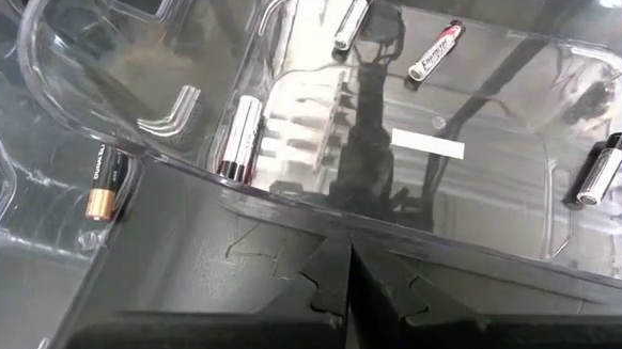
Comparing the point at column 590, row 35 and the point at column 142, row 234, the more distant object is the point at column 590, row 35.
The point at column 576, row 301 and the point at column 142, row 234 sit about 22.9 cm from each other.
The point at column 135, row 185 is at a depth of 18.5 cm.
The segment joining the point at column 590, row 35 and the point at column 447, row 259 has a length of 17.2 cm.
The distance between the lens and the point at column 447, row 259 is 17.5 cm.
Taking depth into account, the point at column 135, row 185 and the point at column 556, row 114 are 24.0 cm apart.
The distance from the camera to the point at column 556, row 114 is 19.8 cm.
The depth at the point at column 576, row 301 is 17.6 cm.
